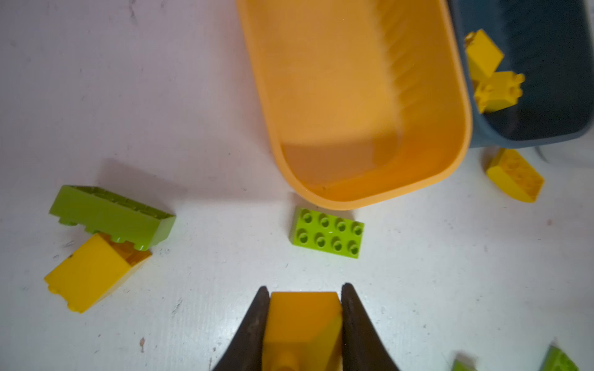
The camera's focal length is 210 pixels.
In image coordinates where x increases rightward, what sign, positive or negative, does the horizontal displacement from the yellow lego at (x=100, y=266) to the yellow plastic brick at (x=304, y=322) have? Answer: positive
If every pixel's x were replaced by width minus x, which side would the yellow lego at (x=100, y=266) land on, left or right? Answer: right
